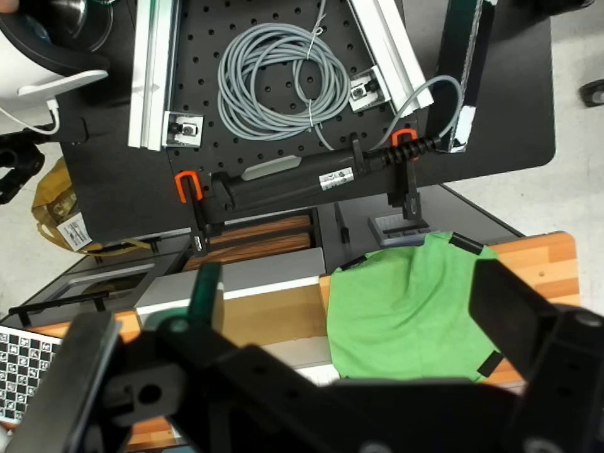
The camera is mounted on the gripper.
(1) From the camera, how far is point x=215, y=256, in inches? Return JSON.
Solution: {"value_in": 43.5}
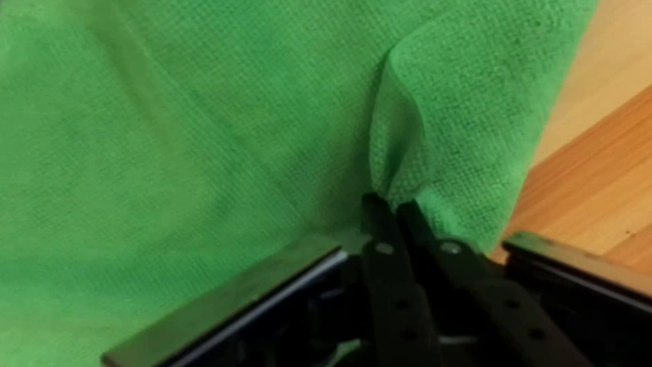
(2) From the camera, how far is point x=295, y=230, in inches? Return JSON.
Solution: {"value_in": 7.6}
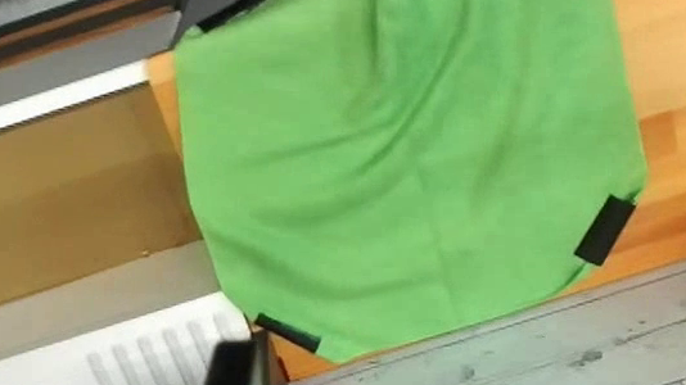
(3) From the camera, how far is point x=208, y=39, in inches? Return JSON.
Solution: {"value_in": 23.1}
